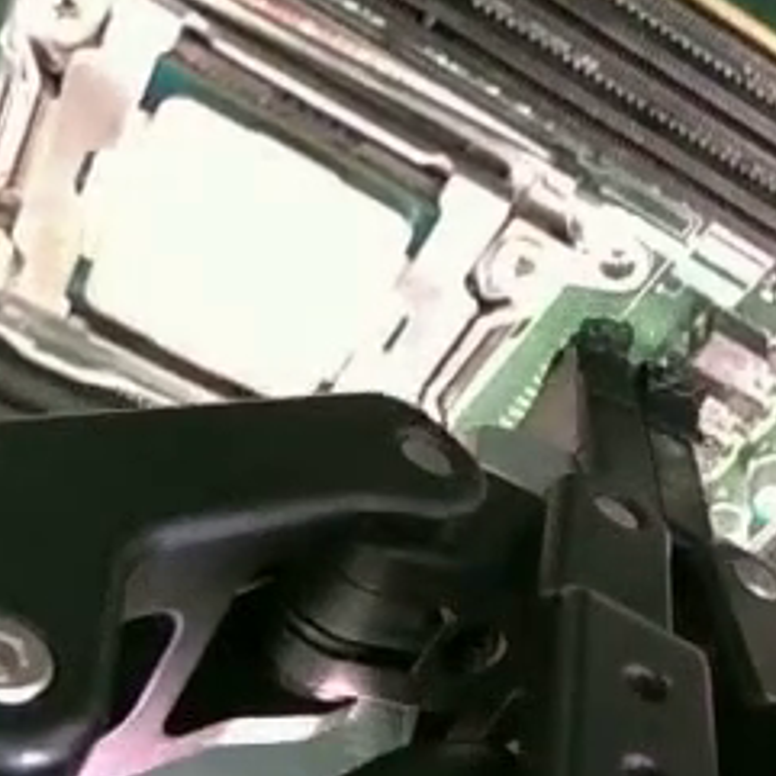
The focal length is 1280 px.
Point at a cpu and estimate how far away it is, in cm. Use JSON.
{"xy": [252, 230], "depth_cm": 18.2}
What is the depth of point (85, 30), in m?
0.165
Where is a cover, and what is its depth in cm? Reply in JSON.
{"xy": [78, 46], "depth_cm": 16.8}
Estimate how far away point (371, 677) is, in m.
0.109
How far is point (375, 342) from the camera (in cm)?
19.5
